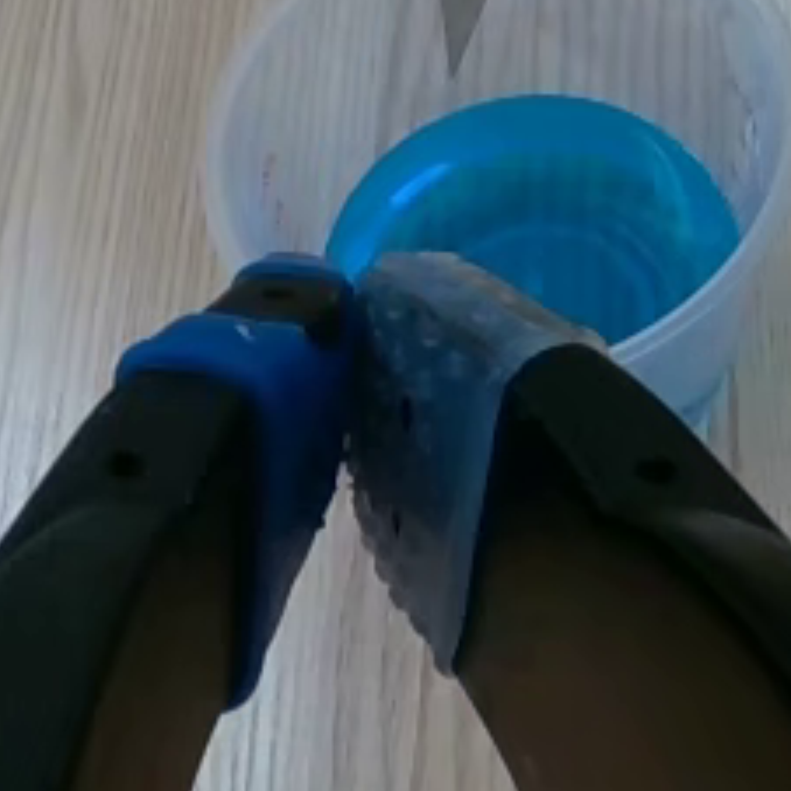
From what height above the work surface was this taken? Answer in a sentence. The lens's height over the work surface is 273mm.
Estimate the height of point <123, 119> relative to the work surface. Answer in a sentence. Relative to the work surface, the height of point <123, 119> is 0mm.
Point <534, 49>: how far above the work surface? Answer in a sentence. Point <534, 49> is 53mm above the work surface.
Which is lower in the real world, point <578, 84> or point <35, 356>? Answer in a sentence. Of point <578, 84> and point <35, 356>, point <35, 356> is lower.
